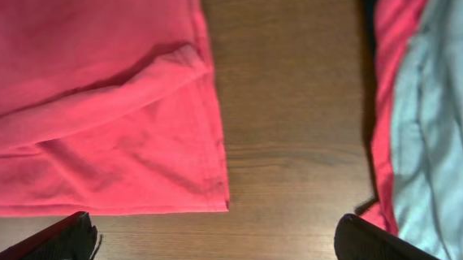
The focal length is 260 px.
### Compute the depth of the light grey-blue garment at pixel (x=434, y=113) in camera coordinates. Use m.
Around 0.211 m.

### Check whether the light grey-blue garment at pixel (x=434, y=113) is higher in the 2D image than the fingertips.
Yes.

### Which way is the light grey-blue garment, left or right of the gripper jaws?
Right.

